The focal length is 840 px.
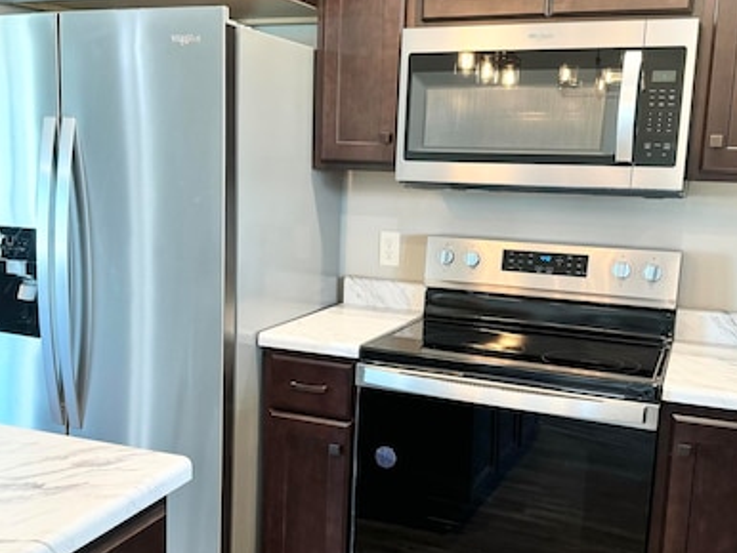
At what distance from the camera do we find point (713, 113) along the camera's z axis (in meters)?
2.23

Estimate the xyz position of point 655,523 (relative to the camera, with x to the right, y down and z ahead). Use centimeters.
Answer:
(70, 60, 206)

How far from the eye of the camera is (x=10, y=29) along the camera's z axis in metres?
2.38

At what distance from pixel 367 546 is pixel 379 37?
148cm

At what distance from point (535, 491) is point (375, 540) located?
0.49m

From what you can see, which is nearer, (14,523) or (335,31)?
(14,523)

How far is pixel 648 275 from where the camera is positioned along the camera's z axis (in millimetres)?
2512

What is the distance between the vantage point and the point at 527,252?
264cm

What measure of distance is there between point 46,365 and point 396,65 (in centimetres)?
137

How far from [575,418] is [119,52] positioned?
60.3 inches

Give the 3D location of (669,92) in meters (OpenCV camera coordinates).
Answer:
(0.77, -0.47, 2.22)

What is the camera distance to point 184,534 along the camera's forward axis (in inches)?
94.8

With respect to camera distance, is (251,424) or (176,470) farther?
(251,424)

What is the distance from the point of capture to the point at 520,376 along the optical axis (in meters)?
2.10

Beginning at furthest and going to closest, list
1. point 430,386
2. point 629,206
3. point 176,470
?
point 629,206 > point 430,386 > point 176,470

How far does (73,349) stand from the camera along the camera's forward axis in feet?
7.97

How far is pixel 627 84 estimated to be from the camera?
2227 millimetres

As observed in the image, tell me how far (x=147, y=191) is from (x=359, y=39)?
79 centimetres

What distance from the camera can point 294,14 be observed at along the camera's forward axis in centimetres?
273

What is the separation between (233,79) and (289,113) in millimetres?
298

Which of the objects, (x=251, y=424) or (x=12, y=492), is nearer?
(x=12, y=492)

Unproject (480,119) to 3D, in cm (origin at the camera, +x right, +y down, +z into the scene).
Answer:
(32, -45, 241)

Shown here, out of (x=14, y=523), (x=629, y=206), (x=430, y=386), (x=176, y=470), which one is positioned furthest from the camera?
(x=629, y=206)
